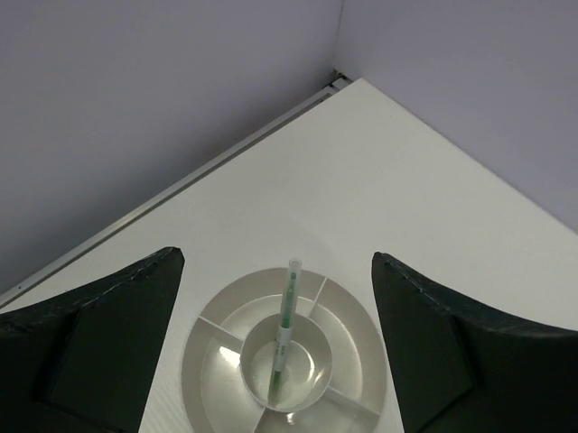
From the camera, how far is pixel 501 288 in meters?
0.39

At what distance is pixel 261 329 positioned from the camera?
24.5 cm

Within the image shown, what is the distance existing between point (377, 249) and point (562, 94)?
24.2 centimetres

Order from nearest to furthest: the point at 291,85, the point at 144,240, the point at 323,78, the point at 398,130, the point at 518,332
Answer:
the point at 518,332 < the point at 144,240 < the point at 398,130 < the point at 291,85 < the point at 323,78

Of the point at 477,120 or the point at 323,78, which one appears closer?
the point at 477,120

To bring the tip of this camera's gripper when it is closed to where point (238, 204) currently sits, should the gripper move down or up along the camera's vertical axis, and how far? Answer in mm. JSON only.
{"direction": "up", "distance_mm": 35}

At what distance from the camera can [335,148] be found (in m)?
0.47

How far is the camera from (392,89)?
516 mm

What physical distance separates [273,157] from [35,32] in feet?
0.88

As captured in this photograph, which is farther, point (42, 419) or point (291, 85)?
point (291, 85)

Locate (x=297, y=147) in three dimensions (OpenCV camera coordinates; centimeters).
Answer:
(1.1, -9.6, 47.1)

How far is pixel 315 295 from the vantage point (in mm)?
284

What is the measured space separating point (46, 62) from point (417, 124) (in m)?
0.44

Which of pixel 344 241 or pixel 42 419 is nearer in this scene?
pixel 42 419

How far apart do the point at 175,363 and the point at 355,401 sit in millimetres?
179

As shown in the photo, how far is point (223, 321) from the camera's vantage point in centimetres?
27.6

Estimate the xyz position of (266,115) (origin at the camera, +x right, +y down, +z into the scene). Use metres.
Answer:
(-0.033, -0.158, 0.535)

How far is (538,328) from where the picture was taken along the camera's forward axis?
69 mm

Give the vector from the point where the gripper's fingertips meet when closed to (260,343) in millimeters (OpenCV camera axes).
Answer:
(-14, 71, 101)

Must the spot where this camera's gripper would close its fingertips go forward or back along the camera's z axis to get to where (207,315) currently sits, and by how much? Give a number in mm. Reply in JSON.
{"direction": "forward", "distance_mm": 118}

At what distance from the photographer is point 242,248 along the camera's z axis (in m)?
0.40

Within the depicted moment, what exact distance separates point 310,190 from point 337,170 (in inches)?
1.93

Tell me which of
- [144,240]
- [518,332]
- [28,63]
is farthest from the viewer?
[144,240]

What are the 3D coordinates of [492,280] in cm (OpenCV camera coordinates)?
(22.6, 6.7, 39.1)

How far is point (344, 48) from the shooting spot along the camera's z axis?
538mm

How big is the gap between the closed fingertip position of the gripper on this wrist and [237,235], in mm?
258

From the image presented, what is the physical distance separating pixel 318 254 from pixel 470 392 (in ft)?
1.07
